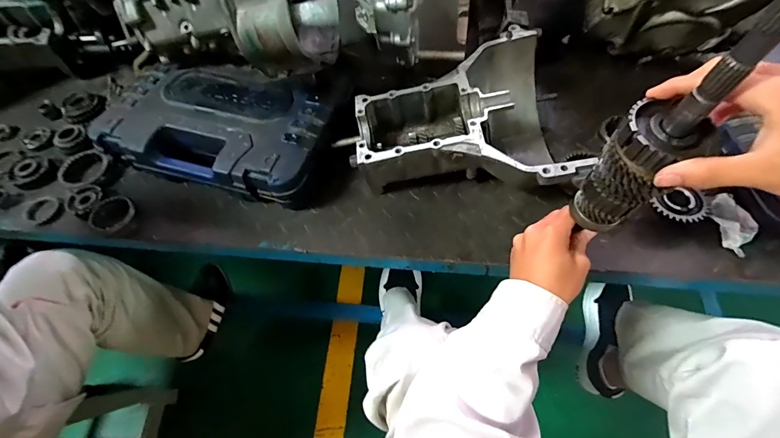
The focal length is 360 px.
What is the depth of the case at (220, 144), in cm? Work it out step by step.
Edges: (90, 124), (314, 173)
Actual span ≈ 38.4 cm
Apparent span = √((314 - 90)² + (173 - 124)²) = 229 px
Distance = focal length · actual span / apparent span = 360 · 38.4 / 229 = 60.4 cm
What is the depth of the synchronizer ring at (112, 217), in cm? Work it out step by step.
Edges: (89, 214), (136, 214)
Actual span ≈ 7.4 cm
Apparent span = 136 - 89 = 47 px
Distance = focal length · actual span / apparent span = 360 · 7.4 / 47 = 56.7 cm
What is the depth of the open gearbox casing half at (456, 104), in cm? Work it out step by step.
Edges: (340, 142), (535, 55)
Actual span ≈ 33.4 cm
Apparent span = √((535 - 340)² + (142 - 55)²) = 214 px
Distance = focal length · actual span / apparent span = 360 · 33.4 / 214 = 56.2 cm
